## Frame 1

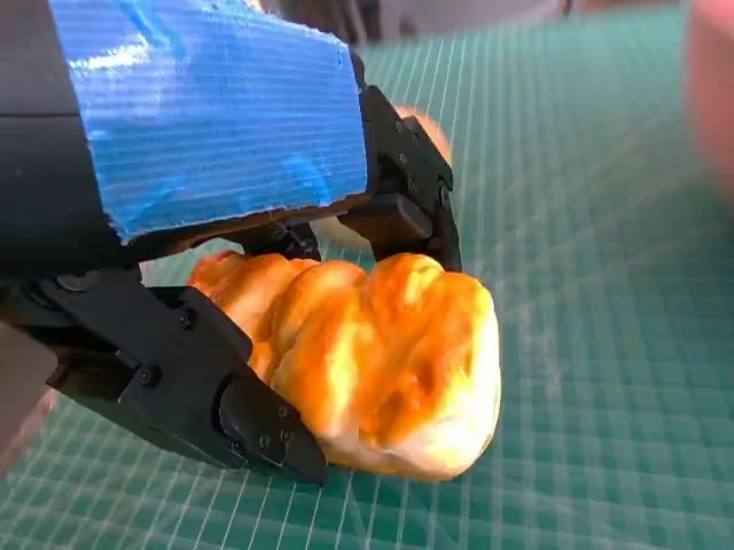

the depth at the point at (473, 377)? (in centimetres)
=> 11.0
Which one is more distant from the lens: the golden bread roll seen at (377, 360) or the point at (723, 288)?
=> point at (723, 288)
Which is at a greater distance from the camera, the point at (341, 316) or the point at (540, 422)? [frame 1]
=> point at (540, 422)
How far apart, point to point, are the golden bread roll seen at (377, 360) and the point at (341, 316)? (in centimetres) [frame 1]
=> 1.5
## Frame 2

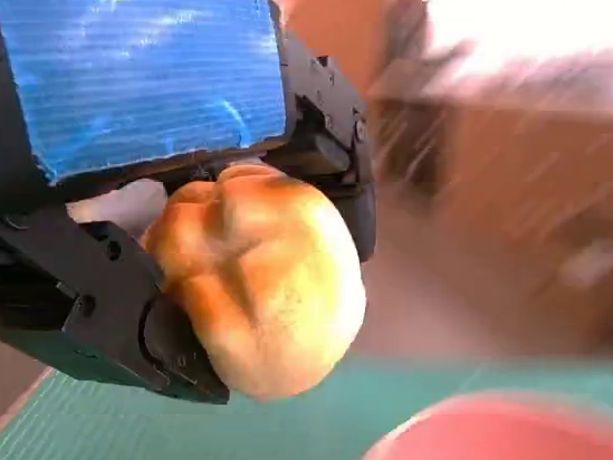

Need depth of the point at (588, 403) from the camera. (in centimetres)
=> 39.4
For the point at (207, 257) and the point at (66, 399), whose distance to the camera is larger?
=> point at (66, 399)
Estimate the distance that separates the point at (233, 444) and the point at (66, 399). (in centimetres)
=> 15.9
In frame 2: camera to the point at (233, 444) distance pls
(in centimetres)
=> 34.0
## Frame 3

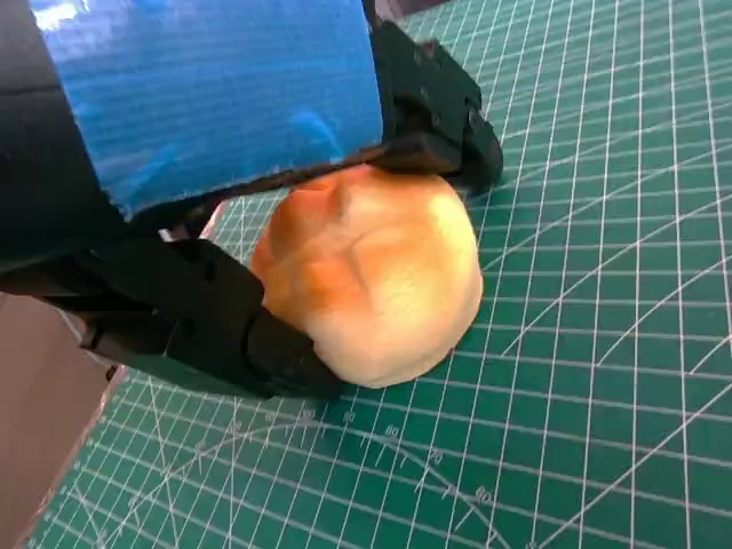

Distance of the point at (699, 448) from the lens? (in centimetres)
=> 9.5
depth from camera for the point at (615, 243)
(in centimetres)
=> 13.0
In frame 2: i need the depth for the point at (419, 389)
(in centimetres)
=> 40.5
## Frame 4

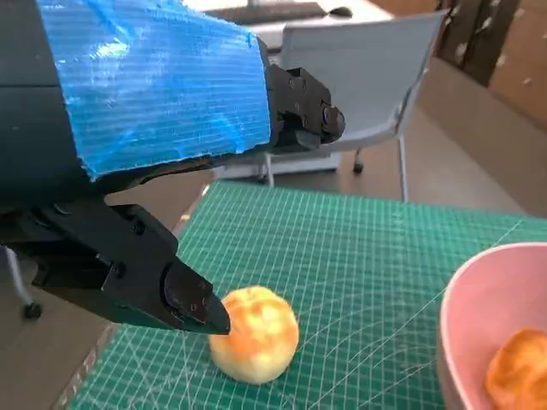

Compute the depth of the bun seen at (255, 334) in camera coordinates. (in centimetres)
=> 26.0
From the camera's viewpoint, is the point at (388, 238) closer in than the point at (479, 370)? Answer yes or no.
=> no
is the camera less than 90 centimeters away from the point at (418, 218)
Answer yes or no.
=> yes
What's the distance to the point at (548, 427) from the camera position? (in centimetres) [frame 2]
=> 24.6
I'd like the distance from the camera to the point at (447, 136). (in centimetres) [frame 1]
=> 28.4
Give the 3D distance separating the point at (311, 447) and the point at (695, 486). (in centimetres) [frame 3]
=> 9.8
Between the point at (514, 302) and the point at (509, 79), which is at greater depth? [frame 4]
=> point at (509, 79)
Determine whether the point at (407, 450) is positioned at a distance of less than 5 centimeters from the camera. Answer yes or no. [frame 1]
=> no
